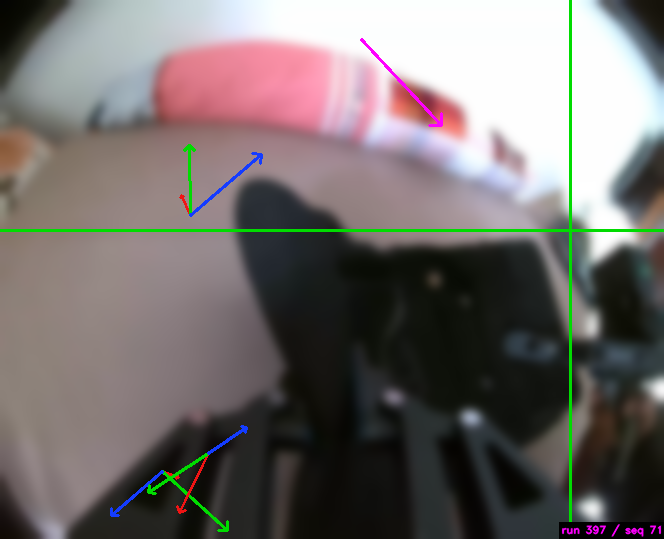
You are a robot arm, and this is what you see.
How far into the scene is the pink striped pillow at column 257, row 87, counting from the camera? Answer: The depth is 29.8 centimeters.
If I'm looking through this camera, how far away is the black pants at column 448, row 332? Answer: Roughly 16.5 centimeters from the viewpoint.
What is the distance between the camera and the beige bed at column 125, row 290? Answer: About 16.5 centimeters from the camera.
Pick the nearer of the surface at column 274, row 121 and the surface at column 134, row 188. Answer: That would be the surface at column 134, row 188.
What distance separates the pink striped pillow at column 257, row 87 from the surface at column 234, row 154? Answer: I'd say 12.6 centimeters.
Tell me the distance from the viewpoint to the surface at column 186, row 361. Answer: The depth is 15.8 centimeters.
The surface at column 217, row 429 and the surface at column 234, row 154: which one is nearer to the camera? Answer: Pretty sure it's the surface at column 217, row 429.
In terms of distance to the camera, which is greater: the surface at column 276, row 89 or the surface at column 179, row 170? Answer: It's the surface at column 276, row 89.
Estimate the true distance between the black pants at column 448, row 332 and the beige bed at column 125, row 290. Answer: approx 26.2 centimeters
